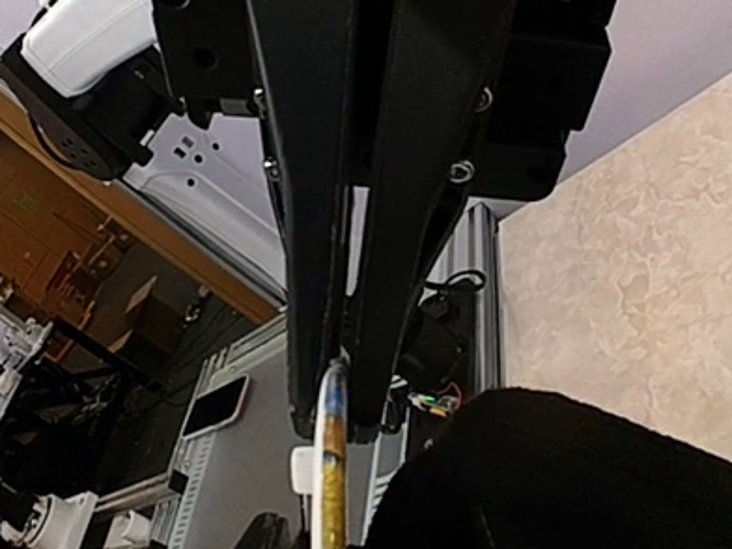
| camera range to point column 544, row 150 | 15 centimetres |
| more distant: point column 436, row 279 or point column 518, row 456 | point column 436, row 279 |
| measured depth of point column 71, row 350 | 362 centimetres |
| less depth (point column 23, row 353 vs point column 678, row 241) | point column 678, row 241 |
